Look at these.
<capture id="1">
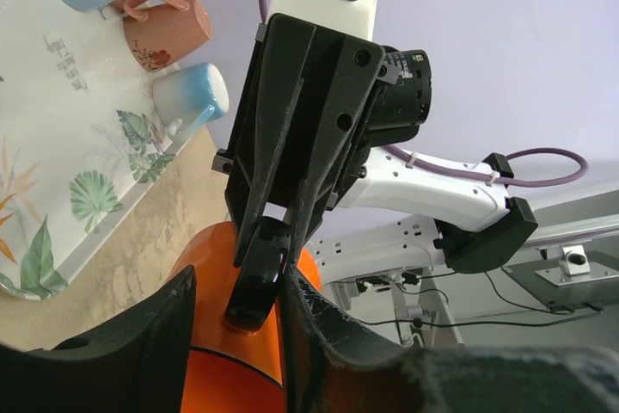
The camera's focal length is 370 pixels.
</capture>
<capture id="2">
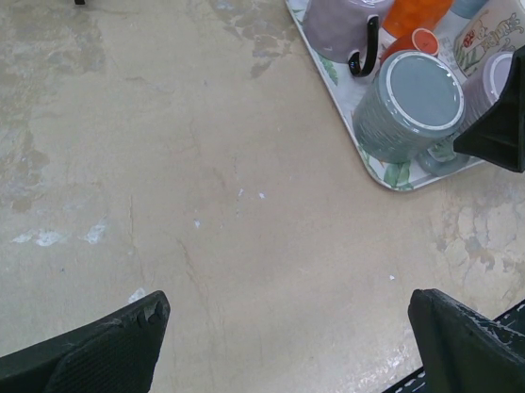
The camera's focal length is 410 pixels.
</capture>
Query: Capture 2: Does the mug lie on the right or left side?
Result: Right
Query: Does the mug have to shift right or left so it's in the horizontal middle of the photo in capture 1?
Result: Right
